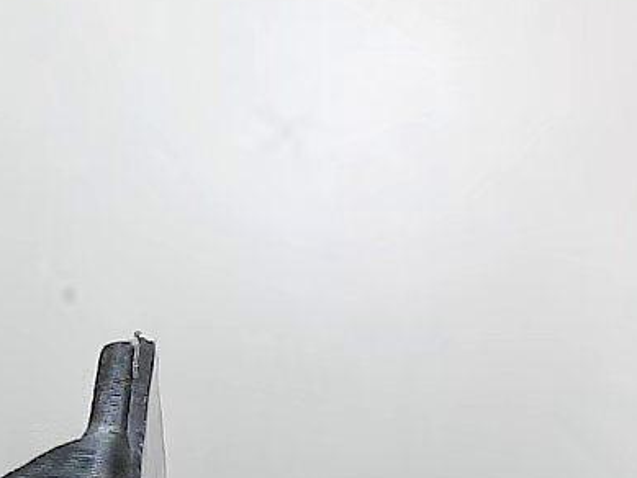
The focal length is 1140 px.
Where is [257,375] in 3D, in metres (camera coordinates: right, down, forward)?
(-0.011, 0.025, 0.206)

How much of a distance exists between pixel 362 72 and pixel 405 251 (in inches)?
1.48

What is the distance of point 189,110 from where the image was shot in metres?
0.217

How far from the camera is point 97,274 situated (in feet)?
0.674

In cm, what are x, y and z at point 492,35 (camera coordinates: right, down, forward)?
(3.7, -4.3, 23.5)

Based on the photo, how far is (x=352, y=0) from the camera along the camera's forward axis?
0.756 feet

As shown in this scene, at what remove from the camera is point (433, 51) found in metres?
0.231

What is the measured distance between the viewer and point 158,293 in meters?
0.207

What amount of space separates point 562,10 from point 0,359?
0.458 ft

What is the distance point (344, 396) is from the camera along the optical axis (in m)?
0.208

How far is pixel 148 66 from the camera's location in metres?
0.218

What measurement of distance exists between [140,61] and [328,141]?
40 mm

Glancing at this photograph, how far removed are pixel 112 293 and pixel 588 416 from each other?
9.6cm

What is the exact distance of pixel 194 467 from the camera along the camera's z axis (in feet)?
0.655

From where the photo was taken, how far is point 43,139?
0.689 ft

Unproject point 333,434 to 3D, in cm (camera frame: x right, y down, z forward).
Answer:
(0.3, 3.6, 20.6)

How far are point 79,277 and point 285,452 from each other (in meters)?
0.050

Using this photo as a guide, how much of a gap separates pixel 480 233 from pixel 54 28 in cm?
9.4
